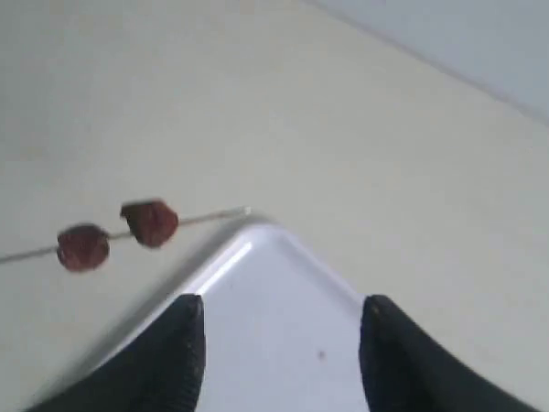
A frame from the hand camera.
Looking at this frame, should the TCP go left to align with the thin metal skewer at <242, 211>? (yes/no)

Yes.

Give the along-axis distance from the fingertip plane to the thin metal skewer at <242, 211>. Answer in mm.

249 millimeters.

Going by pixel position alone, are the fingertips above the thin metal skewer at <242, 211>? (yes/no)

No.

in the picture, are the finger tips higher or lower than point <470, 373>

Higher.

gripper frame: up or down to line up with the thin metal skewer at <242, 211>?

Down.

